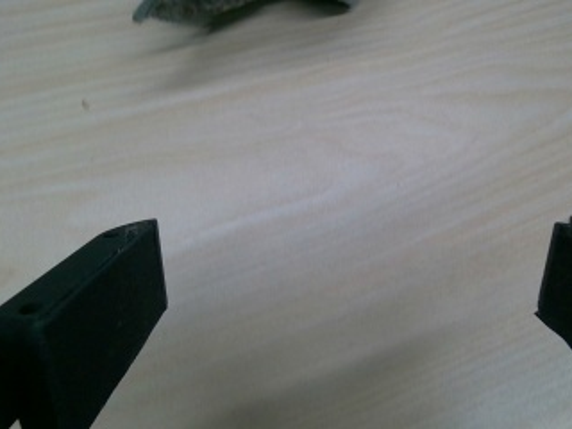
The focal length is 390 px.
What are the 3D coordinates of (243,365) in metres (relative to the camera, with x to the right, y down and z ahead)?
(-0.013, 0.047, 0.123)

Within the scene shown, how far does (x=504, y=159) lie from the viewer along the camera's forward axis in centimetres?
15.4

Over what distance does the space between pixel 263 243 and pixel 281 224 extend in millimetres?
10

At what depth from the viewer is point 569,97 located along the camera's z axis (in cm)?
16.8

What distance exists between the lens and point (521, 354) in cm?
12.1

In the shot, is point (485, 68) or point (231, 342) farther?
point (485, 68)

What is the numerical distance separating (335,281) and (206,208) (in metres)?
0.055

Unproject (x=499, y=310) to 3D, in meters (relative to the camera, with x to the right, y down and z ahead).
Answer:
(0.074, 0.033, 0.127)

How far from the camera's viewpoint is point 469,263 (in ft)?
0.443

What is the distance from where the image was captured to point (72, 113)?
0.556ft

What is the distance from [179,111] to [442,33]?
134mm

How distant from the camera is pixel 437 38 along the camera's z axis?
0.613 ft

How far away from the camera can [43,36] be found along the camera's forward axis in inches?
7.51

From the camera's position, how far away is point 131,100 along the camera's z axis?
17.2 cm

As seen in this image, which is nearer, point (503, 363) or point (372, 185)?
point (503, 363)

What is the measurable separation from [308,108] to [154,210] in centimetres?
7.6

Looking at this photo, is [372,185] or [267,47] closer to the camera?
[372,185]
